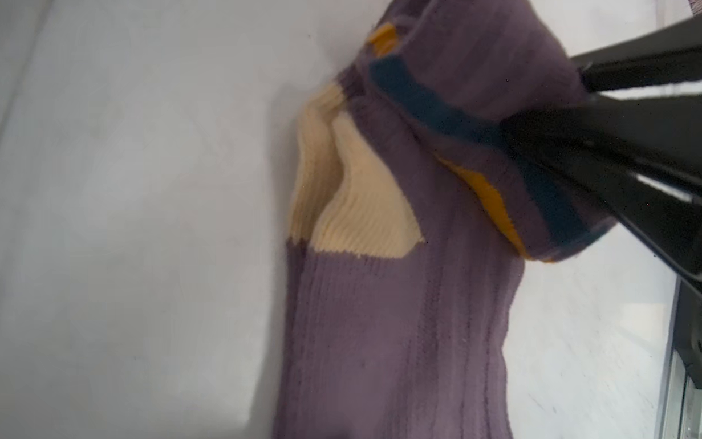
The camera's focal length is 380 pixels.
The surface at (365, 279) lies at roughly 4.0 inches from the camera.
From the viewpoint of this photo, the surface at (608, 390) is 7.5 inches away.
Judging by eye, the surface at (58, 116) is 3.0 inches from the camera.
